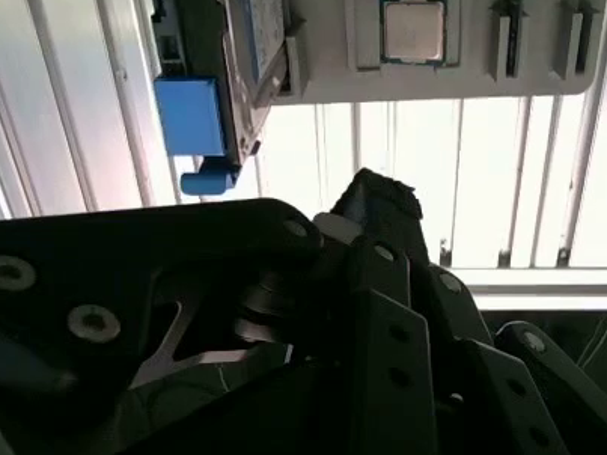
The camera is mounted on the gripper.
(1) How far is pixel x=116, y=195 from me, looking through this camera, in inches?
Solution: 16.0 in
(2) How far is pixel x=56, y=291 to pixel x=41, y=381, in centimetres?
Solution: 1.2 cm
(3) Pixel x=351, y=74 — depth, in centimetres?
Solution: 33.6 cm
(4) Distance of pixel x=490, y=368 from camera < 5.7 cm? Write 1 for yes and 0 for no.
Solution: 0
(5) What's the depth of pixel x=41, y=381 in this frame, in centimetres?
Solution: 7.0 cm
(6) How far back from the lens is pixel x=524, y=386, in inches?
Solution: 3.8 in
